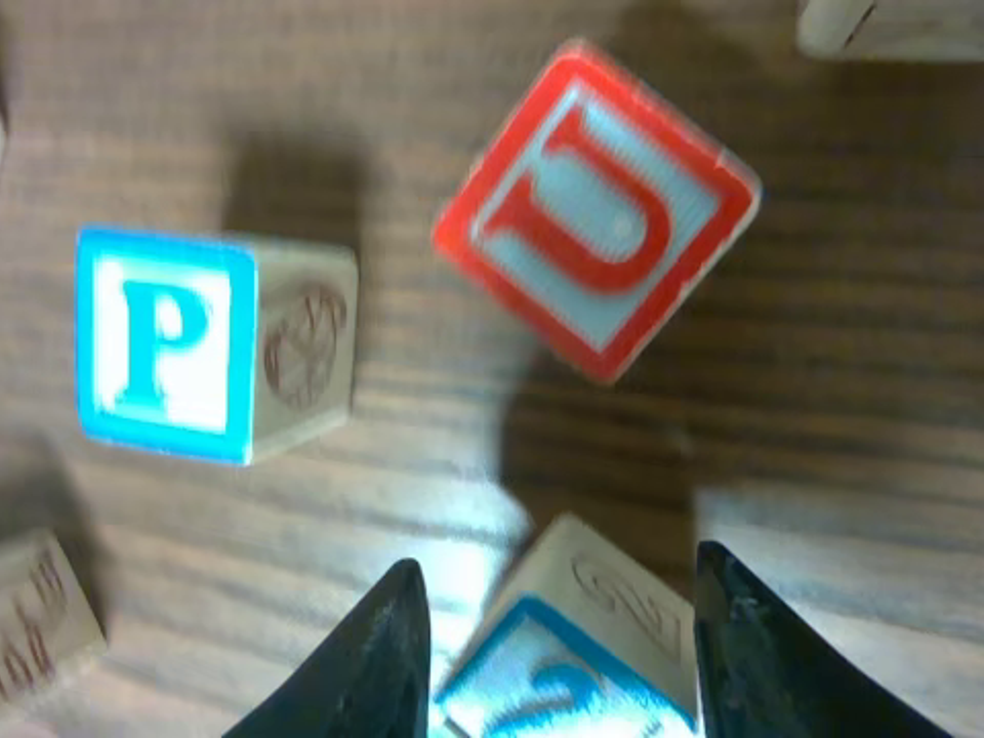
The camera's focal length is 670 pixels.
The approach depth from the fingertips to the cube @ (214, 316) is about 0.6 in.
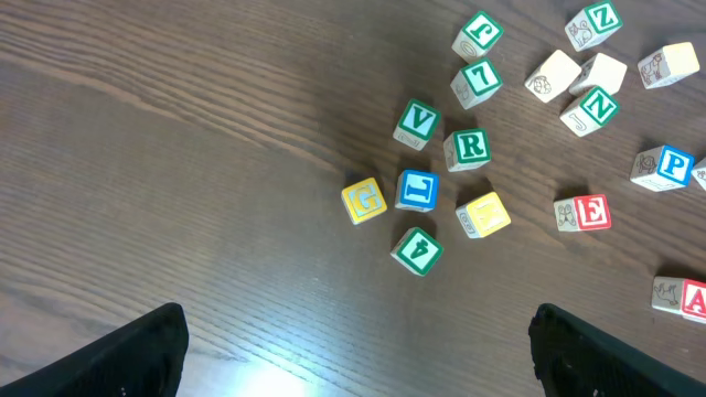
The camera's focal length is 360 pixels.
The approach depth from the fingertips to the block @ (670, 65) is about 11.2 in.
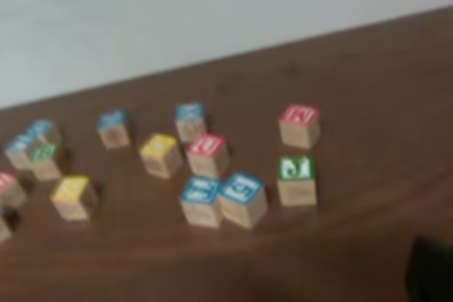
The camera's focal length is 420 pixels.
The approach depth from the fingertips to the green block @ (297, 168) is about 9.4 in.
